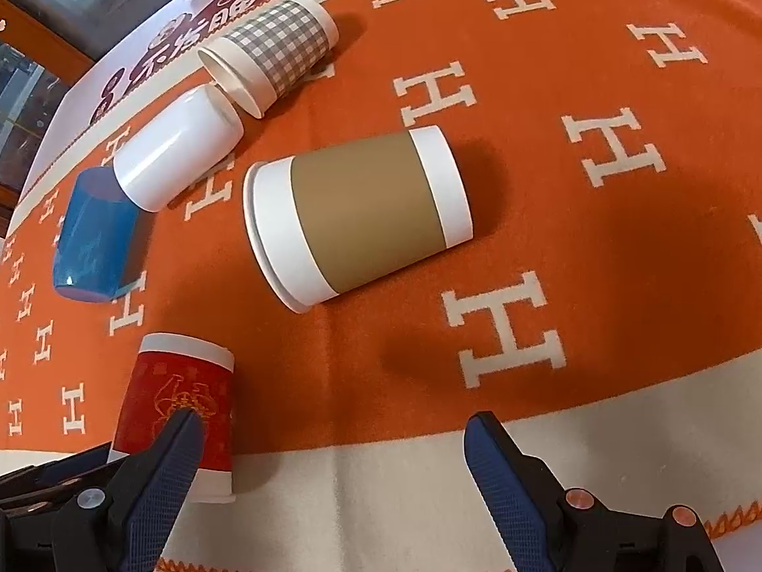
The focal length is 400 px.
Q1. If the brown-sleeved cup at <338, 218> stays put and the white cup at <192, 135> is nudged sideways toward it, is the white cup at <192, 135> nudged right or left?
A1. right

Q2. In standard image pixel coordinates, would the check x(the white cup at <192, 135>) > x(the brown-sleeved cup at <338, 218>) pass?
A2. no

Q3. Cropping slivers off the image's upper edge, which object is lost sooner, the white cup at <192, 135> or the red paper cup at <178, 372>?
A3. the white cup

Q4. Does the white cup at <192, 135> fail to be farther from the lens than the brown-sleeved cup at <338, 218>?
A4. no

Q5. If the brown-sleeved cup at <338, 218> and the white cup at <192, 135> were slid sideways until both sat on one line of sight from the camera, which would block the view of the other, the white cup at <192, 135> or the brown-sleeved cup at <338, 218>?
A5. the brown-sleeved cup

